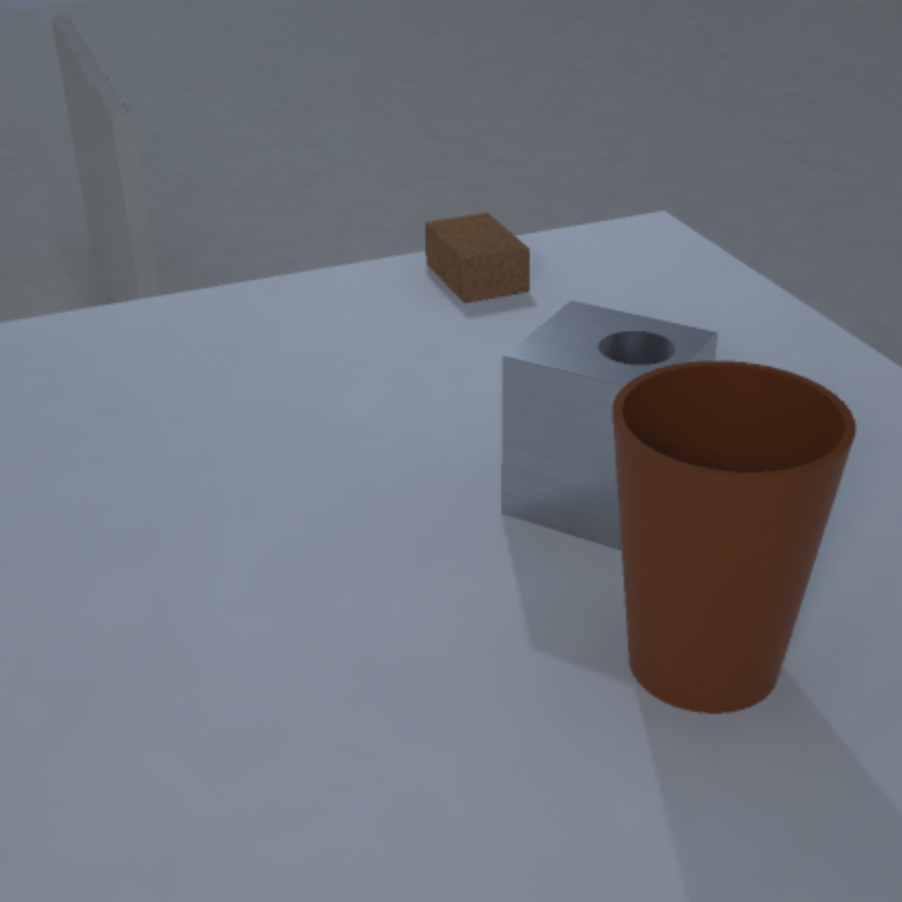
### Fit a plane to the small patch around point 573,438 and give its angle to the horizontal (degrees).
90°

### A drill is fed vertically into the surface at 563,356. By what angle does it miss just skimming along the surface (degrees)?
90°

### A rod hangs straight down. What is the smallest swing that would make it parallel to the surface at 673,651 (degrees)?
6°

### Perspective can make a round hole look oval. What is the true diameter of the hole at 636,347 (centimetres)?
3 cm

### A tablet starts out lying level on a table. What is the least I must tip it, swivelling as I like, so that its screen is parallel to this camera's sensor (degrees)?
59°

